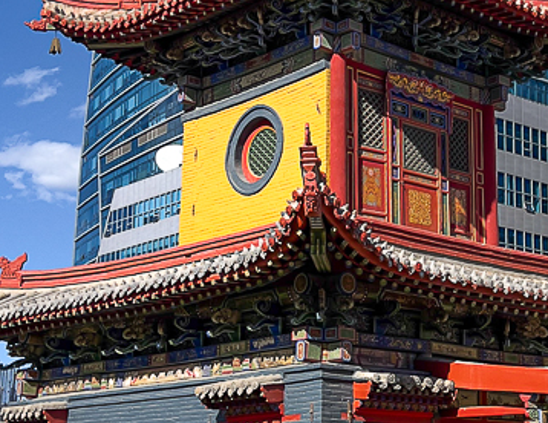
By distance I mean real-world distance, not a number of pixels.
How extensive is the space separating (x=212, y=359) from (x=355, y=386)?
2726 millimetres

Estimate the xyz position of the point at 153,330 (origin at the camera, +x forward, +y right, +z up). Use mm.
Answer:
(18248, -1853, -1843)

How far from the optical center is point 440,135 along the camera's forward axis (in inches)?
759

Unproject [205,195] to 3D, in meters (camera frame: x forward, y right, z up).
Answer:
(19.90, -1.14, 0.27)

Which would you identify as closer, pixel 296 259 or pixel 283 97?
pixel 296 259

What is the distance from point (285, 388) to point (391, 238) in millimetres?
2707

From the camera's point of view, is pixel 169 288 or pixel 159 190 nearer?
pixel 169 288

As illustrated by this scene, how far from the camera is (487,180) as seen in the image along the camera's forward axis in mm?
19846

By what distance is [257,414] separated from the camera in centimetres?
1610

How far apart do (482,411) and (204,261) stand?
4.49 m

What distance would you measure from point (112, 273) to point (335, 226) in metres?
6.46

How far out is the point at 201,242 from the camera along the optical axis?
17920 mm

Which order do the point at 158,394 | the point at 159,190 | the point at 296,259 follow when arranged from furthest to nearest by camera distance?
the point at 159,190
the point at 158,394
the point at 296,259

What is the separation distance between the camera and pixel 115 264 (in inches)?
757

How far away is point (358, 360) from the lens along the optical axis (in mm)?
15697

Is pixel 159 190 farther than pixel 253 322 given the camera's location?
Yes

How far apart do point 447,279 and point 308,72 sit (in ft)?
15.2

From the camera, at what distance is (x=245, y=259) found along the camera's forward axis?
14971 mm

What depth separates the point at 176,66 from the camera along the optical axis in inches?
807

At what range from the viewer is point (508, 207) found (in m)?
61.2

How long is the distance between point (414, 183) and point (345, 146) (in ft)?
5.09

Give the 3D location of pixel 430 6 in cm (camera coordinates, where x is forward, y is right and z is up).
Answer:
(1849, 251, 327)

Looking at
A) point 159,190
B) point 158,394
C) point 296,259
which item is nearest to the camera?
point 296,259
